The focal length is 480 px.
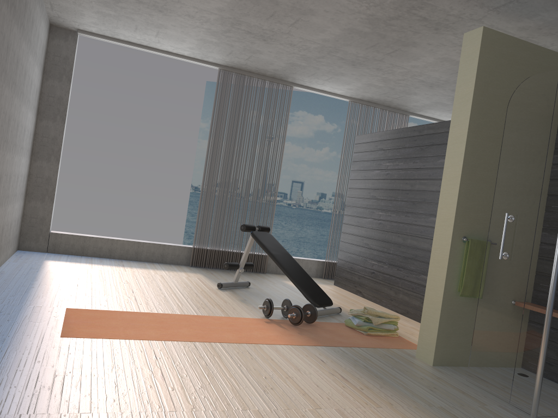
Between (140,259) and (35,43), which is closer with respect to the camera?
(35,43)

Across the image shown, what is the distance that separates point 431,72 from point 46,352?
4.79 meters

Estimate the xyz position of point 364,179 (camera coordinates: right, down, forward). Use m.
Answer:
(1.15, -0.40, 6.47)

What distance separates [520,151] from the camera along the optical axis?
3096 mm

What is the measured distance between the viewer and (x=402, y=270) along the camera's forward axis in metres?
5.44

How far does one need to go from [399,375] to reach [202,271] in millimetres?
3593

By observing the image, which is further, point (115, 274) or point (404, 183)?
point (404, 183)

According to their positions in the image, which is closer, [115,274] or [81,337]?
[81,337]

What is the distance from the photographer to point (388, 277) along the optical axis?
18.6 ft

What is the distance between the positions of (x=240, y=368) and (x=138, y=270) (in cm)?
318

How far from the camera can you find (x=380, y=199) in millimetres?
6054

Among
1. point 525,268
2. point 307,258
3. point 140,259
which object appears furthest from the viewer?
point 307,258

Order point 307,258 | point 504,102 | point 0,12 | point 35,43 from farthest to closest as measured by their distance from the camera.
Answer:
point 307,258 → point 35,43 → point 504,102 → point 0,12

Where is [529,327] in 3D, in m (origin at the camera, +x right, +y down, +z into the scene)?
(1.48, 0.70, 2.86)

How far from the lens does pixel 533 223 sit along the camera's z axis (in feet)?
9.61

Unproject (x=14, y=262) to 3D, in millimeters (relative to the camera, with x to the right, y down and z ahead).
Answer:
(-2800, 563, 5125)

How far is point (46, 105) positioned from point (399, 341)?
16.0 ft

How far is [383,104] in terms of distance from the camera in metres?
7.37

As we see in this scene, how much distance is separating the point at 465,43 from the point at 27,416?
3646 millimetres

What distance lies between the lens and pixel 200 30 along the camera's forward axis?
5.25 meters

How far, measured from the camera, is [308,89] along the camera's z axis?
7.00 metres

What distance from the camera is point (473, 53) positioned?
357 cm

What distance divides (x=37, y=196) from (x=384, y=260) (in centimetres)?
429
